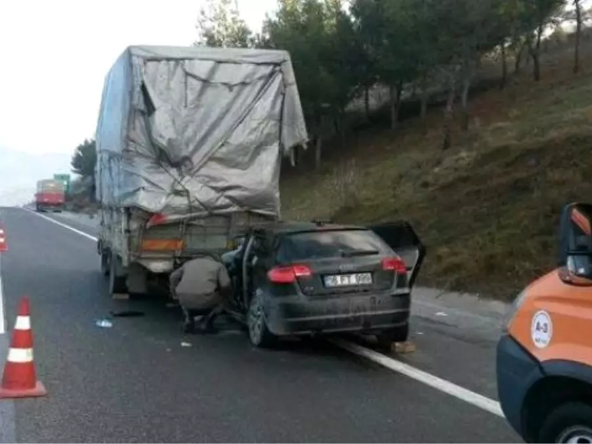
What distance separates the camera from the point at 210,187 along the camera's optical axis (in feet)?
40.3

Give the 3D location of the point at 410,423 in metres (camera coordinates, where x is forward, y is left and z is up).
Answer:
(6.40, -0.83, -1.46)

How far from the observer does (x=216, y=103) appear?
12.4 metres

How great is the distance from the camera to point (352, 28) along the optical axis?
48.4 meters

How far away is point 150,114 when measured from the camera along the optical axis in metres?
12.1

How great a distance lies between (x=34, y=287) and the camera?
49.5 feet

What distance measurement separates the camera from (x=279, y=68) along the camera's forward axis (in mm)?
12649

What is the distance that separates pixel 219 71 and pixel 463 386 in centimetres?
646

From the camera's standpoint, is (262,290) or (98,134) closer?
(262,290)

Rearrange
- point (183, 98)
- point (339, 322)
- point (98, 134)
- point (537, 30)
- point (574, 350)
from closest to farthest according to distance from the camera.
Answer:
1. point (574, 350)
2. point (339, 322)
3. point (183, 98)
4. point (98, 134)
5. point (537, 30)

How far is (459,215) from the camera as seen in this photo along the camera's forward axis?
60.4ft

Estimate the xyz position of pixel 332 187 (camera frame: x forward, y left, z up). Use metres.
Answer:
(35.68, -1.47, 1.41)

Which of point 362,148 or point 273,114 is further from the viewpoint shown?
point 362,148

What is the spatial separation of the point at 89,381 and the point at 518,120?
28498mm

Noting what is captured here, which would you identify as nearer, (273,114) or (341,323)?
(341,323)

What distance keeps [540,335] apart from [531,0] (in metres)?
41.1

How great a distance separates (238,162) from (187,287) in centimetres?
283

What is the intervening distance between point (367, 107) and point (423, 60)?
1154cm

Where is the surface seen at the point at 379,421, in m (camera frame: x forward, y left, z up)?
(6.44, -0.61, -1.46)

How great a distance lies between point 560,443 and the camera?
4293 millimetres

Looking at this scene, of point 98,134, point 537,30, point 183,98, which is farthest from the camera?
point 537,30

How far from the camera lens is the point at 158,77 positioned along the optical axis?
39.8 ft

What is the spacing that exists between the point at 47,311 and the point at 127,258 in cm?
144
